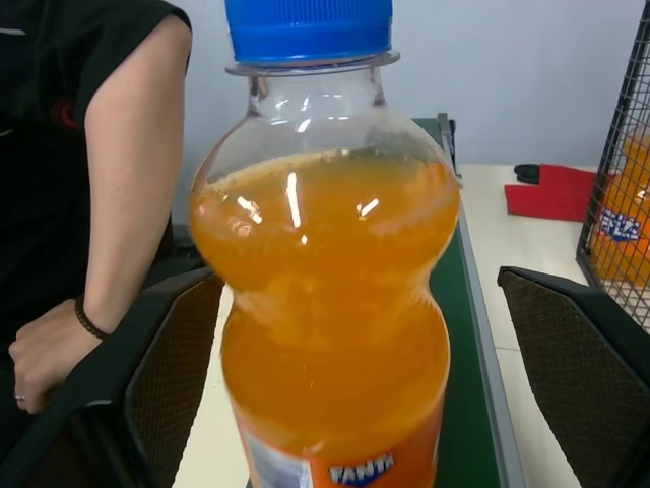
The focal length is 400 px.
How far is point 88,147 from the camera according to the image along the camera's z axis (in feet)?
1.10

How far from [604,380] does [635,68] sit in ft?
1.05

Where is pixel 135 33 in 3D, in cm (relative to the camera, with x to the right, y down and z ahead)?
(-15.0, -17.0, 31.5)

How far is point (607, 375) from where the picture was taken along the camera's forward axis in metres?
0.06

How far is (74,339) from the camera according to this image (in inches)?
14.05

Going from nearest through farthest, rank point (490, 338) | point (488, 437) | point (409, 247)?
1. point (409, 247)
2. point (488, 437)
3. point (490, 338)

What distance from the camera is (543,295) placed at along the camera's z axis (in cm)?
8.4

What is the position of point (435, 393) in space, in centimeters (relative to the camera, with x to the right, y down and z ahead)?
(2.9, 3.9, 10.5)

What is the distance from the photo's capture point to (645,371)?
0.06 meters

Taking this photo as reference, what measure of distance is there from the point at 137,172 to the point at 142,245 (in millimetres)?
67

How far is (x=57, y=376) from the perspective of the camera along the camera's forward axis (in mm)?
350

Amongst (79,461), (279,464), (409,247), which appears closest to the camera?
(79,461)

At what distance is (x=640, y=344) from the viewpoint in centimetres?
6.3

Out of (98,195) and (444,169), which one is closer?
(444,169)

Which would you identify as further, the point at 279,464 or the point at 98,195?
the point at 98,195

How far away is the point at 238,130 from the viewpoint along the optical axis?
8.9 cm

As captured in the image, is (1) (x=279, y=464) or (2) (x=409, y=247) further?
(1) (x=279, y=464)

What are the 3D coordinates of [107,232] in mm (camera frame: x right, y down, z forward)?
(-189, -12, 347)

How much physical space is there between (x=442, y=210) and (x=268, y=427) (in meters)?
0.07

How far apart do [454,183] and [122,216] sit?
325 mm

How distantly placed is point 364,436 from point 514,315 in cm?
4.7

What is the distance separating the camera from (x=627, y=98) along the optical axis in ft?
0.99
